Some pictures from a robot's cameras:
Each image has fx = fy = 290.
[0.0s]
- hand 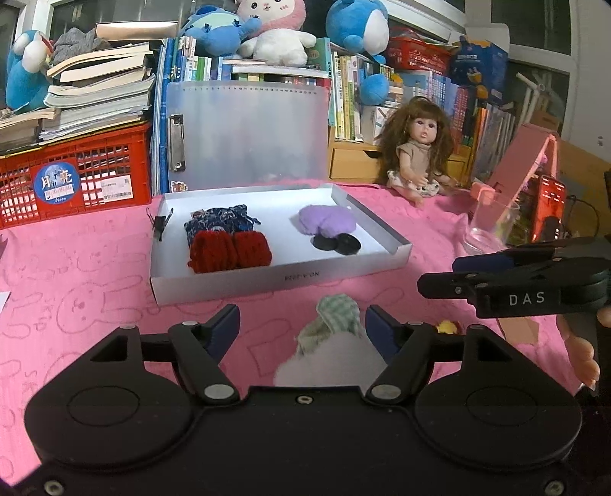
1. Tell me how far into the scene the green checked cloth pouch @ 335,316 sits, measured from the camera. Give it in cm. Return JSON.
{"result_cm": 18.9}
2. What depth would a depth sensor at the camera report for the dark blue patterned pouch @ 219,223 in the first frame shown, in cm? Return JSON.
{"result_cm": 33.7}
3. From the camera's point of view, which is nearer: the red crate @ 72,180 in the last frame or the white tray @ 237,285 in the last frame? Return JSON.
{"result": "white tray"}
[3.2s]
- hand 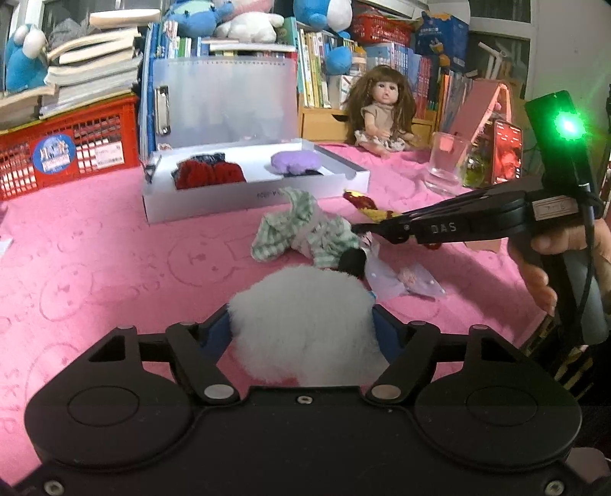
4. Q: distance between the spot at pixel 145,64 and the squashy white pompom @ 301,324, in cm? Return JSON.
{"result_cm": 57.0}
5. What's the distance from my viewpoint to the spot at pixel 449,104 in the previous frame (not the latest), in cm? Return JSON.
{"result_cm": 70.6}
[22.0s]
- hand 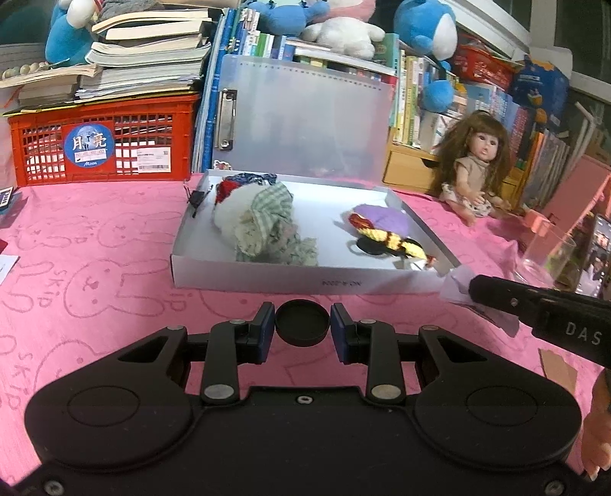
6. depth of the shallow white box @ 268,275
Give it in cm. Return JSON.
{"result_cm": 23.8}
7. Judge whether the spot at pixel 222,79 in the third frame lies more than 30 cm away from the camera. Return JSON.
{"result": true}
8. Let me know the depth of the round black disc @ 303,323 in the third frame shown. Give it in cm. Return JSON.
{"result_cm": 15.8}
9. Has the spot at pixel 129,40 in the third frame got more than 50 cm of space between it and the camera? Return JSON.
{"result": false}
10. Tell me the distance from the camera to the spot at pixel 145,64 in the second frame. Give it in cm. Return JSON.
{"result_cm": 41.4}
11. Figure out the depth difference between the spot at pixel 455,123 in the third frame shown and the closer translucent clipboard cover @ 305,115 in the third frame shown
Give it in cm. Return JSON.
{"result_cm": 7.8}
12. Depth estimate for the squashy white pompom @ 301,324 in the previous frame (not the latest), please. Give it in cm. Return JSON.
{"result_cm": 12.8}
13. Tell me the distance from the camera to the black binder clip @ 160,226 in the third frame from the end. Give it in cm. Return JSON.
{"result_cm": 32.5}
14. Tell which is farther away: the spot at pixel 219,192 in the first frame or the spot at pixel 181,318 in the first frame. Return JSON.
{"result": "spot at pixel 219,192 in the first frame"}
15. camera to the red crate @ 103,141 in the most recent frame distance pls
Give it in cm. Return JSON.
{"result_cm": 36.6}
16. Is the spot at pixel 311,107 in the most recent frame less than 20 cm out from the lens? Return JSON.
{"result": false}
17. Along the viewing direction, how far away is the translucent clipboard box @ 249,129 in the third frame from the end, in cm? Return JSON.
{"result_cm": 49.5}
